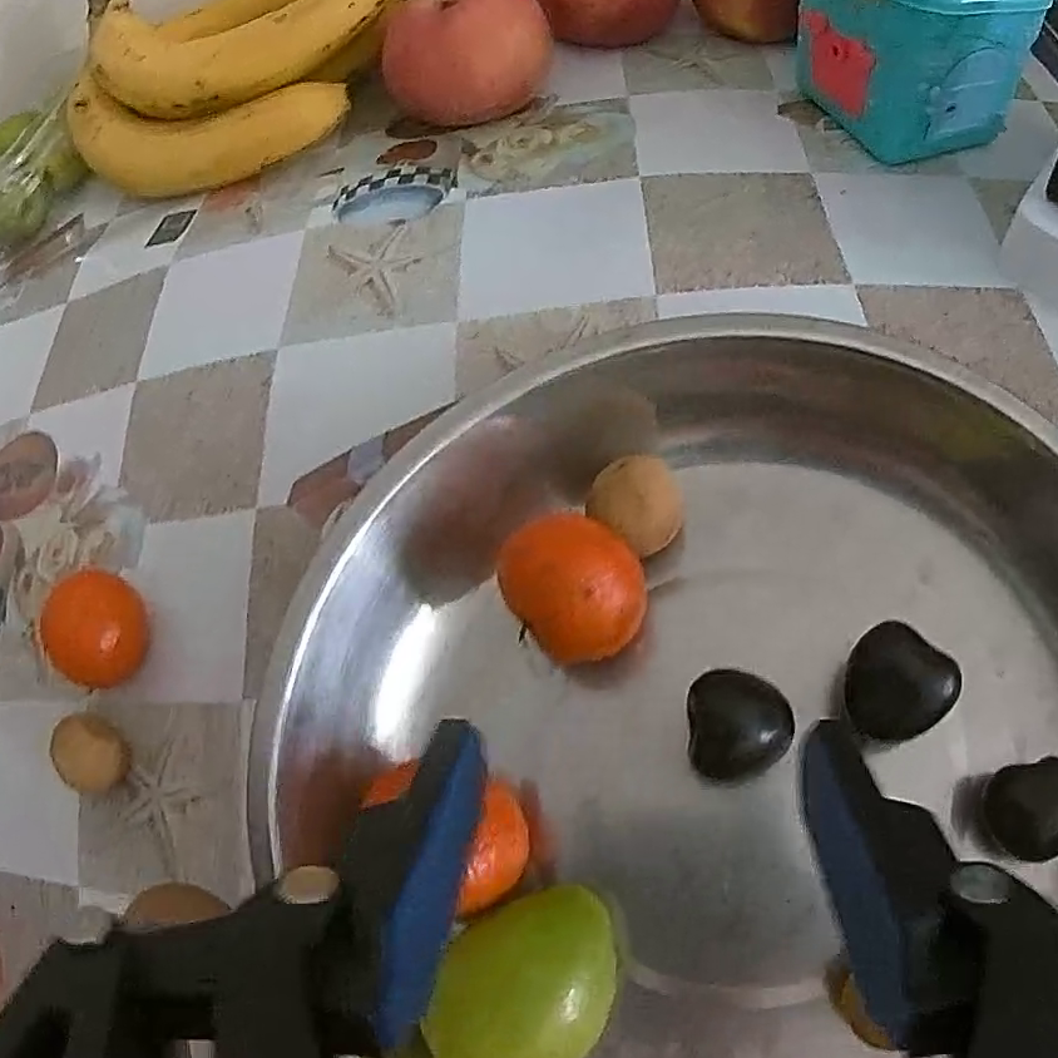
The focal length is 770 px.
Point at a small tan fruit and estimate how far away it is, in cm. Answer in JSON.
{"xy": [636, 498], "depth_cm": 19.0}
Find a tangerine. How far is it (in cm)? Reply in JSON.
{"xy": [573, 582], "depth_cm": 17.1}
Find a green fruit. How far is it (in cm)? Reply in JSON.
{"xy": [524, 995], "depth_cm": 13.5}
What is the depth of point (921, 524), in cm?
20.0
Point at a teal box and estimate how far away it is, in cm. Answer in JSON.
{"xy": [921, 23], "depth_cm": 20.0}
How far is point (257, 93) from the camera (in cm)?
26.2
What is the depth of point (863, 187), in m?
0.259
